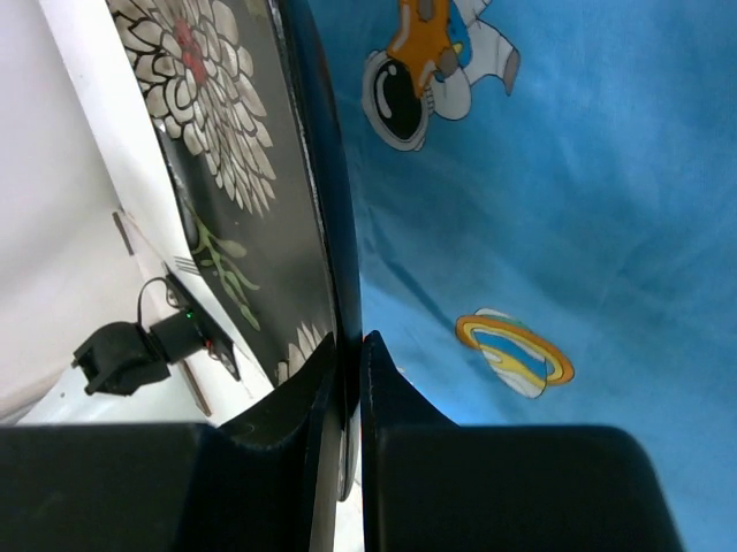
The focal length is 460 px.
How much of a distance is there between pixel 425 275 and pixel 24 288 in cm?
82.1

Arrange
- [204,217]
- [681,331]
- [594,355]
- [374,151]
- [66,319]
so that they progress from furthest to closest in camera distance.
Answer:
[66,319] → [204,217] → [374,151] → [594,355] → [681,331]

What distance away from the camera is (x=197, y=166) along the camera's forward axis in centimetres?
23.1

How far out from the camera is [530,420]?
0.178m

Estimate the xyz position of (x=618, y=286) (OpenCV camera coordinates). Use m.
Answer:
(0.067, 0.002, 0.123)

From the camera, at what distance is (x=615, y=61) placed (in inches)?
3.98

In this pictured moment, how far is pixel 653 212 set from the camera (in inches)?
4.24

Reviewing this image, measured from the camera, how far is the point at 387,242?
0.201m

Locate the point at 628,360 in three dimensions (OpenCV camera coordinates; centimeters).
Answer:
(7.5, 2.4, 13.1)

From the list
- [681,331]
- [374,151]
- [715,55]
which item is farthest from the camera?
[374,151]

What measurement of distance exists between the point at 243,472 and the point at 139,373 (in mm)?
605

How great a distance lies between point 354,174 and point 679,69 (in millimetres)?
126

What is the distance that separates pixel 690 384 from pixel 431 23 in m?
0.124

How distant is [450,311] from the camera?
186 mm

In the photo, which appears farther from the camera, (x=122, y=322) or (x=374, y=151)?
(x=122, y=322)

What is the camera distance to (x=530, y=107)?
12.0cm

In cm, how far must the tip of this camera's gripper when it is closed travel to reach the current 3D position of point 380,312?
9.1

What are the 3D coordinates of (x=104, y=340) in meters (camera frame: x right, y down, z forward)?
(-0.332, 0.077, 0.562)

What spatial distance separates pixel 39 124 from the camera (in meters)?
0.644

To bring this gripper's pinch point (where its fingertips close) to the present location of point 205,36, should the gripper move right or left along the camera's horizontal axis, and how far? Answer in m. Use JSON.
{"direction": "left", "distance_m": 0.055}

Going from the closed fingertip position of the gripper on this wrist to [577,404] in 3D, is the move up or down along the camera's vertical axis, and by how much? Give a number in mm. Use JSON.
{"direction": "down", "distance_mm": 23}

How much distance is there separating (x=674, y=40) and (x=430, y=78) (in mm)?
67

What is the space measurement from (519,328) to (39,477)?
5.81 inches

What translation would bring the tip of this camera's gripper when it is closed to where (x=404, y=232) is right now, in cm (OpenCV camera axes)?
(1.9, -3.8, 3.8)

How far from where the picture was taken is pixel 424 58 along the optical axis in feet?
0.459

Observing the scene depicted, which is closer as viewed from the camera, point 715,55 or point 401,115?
point 715,55

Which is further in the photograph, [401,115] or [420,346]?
[420,346]
